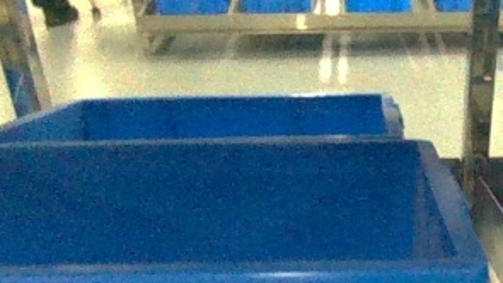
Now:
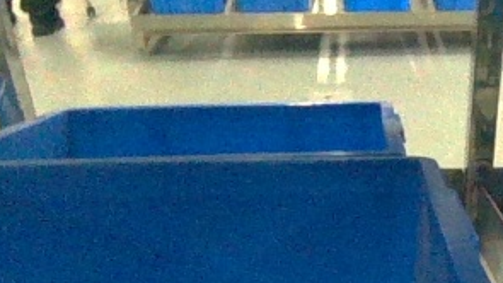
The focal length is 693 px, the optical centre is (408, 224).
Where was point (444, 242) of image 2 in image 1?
[437, 208]
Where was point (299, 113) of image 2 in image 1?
[302, 103]
